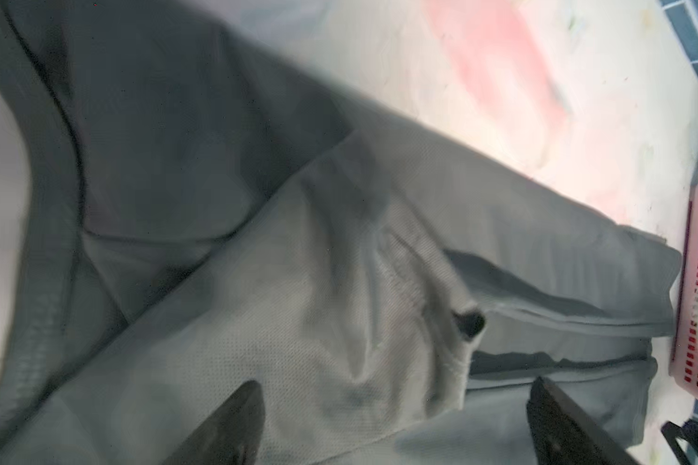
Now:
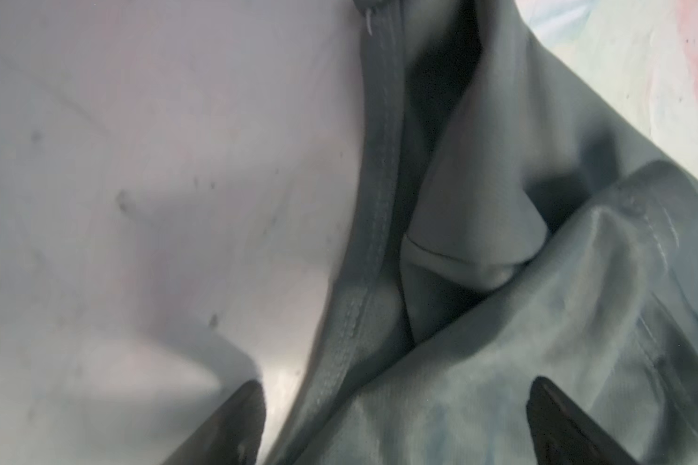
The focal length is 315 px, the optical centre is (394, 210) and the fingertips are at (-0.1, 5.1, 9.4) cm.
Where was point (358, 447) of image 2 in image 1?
[62, 439]
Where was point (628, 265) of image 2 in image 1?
[339, 226]
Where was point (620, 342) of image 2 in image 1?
[364, 296]
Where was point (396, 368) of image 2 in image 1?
[105, 354]
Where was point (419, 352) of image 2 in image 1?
[130, 333]
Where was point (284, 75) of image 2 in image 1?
out of view
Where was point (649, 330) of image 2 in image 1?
[409, 281]
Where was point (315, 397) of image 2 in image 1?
[10, 399]
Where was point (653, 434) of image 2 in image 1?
[429, 373]
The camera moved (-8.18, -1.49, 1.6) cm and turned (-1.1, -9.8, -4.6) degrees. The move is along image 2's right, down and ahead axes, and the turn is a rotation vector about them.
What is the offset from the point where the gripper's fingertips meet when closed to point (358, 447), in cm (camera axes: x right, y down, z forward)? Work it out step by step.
In image 1: (62, 439)
Lens distortion: small
With the camera's turn undone = (62, 439) rotated by (1.1, 9.8, 4.6) degrees = (149, 377)
Shift in x = 149 - 358 = -209 px
Pixels from centre = 149 - 394 = -245 px
Depth = (focal length · move right - pixels from centre · move ahead) / shift = (315 · (-8.18) - (-245) · 1.6) / (-209) = (-2576.7 - (-392)) / (-209) = -2184.7 / (-209) = 10.5 cm
Right of the camera ≈ -1.2 cm
Down from the camera ≈ 7.4 cm
Offset = (right, down, depth) - fingertips = (-1.2, 7.4, 10.5) - (-0.1, 5.1, 9.4) = (-1.1, 2.3, 1.1) cm
Between the fingers? no
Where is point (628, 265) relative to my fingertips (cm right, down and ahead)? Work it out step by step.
In image 1: (339, 226)
Lens distortion: small
With the camera's turn undone = (339, 226) rotated by (1.1, 9.8, 4.6) degrees = (393, 217)
Shift in x = 393 - 628 = -235 px
Pixels from centre = 393 - 394 = -1 px
Depth = (focal length · move right - pixels from centre · move ahead) / shift = (315 · (-8.18) - (-1) · 1.6) / (-235) = (-2576.7 - (-1.6)) / (-235) = -2575.1 / (-235) = 11.0 cm
Right of the camera = (x - centre x) · depth / focal length = (628 - 394) · 11.0 / 315 = 8.2 cm
Down from the camera = (y - centre y) · depth / focal length = (265 - 210) · 11.0 / 315 = 1.9 cm
Offset = (right, down, depth) - fingertips = (8.2, 1.9, 11.0) - (-0.1, 5.1, 9.4) = (8.3, -3.2, 1.6) cm
Between the fingers? no
